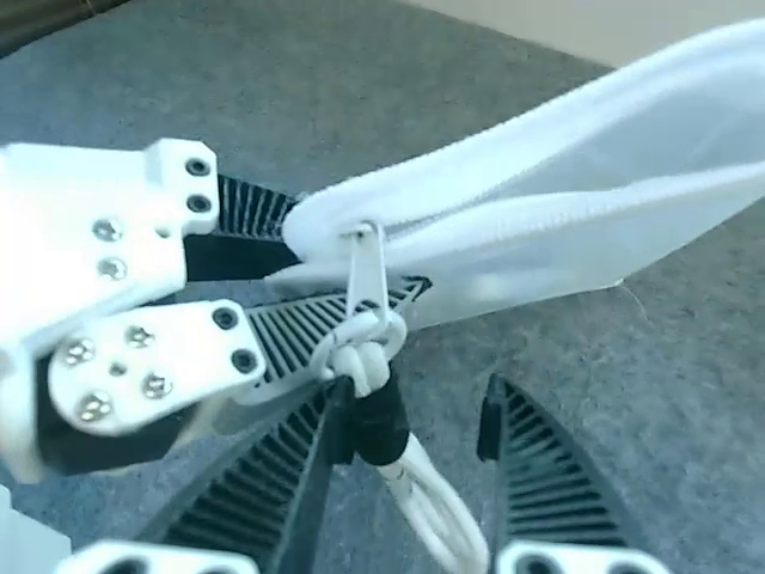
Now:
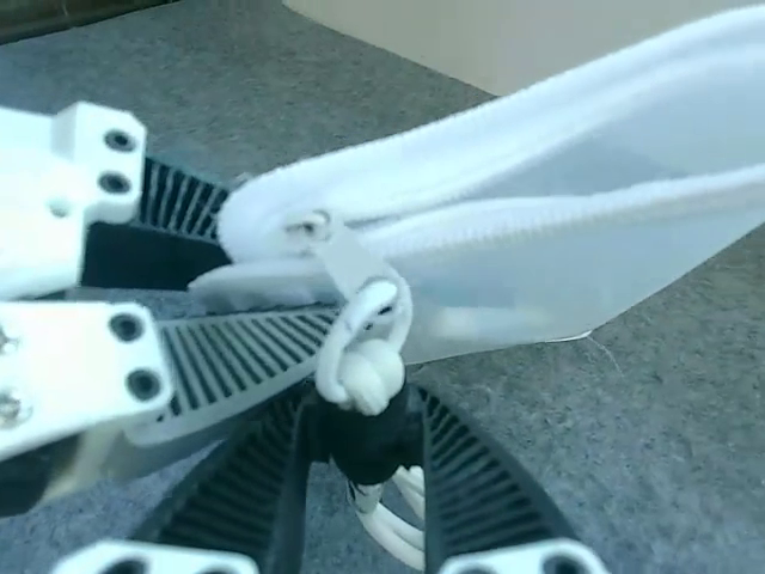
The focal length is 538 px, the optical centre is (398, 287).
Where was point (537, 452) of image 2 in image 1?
[574, 388]
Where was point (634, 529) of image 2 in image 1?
[668, 452]
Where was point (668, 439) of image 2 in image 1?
[700, 369]
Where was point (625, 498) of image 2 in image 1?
[660, 425]
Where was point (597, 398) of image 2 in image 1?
[629, 335]
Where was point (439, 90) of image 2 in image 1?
[458, 38]
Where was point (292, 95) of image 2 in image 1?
[313, 59]
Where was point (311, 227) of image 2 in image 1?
moved
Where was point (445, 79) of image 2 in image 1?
[464, 25]
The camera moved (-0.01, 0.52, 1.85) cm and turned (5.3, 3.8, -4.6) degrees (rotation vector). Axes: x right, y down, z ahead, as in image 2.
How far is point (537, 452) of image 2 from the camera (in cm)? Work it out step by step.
Match in image 1: (574, 388)
Lens distortion: small
Corrected for the turn = (574, 388) rotated by (-5.3, -3.8, 4.6) degrees = (528, 451)
Disparity in x = 528 - 537 = -9 px, too small to triangulate
Depth by eye ≈ 25.9 cm
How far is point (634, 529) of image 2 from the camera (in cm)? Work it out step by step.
Match in image 1: (668, 452)
Lens distortion: small
Corrected for the turn = (668, 452) rotated by (-5.3, -3.8, 4.6) degrees = (617, 522)
Disparity in x = 617 - 634 = -17 px
Pixels from centre = 617 - 398 = 219 px
Depth = (focal length · move right - pixels from centre · move ahead) / disparity = (538 · (-0.01) - 219 · 1.85) / (-17) = (-5.38 - 405.15) / (-17) = -410.53 / (-17) = 24.1 cm
